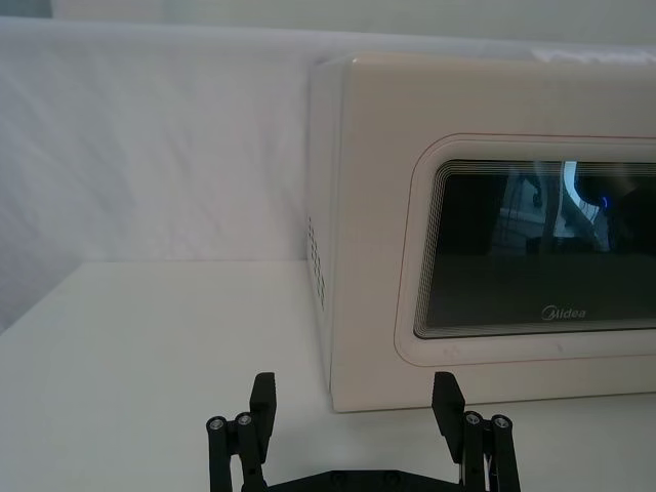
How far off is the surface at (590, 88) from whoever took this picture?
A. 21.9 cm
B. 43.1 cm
A
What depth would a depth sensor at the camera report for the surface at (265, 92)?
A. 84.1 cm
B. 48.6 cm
B
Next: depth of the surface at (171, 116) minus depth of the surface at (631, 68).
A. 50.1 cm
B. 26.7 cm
B
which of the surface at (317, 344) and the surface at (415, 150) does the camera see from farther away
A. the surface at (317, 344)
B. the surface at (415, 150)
A
